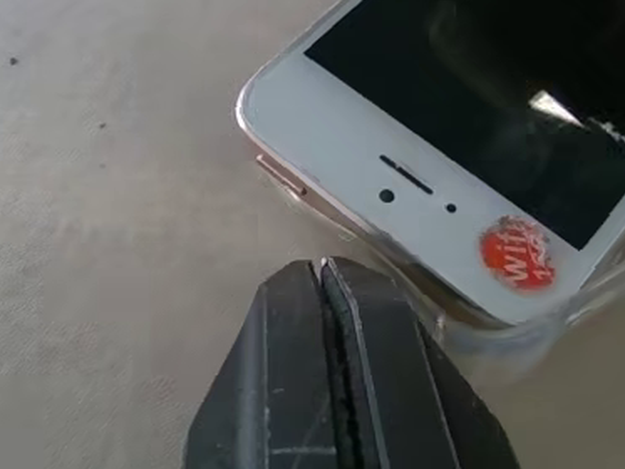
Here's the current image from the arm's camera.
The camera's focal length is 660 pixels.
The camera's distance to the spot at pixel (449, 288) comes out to nine centimetres.
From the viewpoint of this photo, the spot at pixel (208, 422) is seven centimetres away.
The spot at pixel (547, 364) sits ten centimetres from the camera.
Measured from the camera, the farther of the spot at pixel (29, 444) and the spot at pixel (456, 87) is the spot at pixel (456, 87).
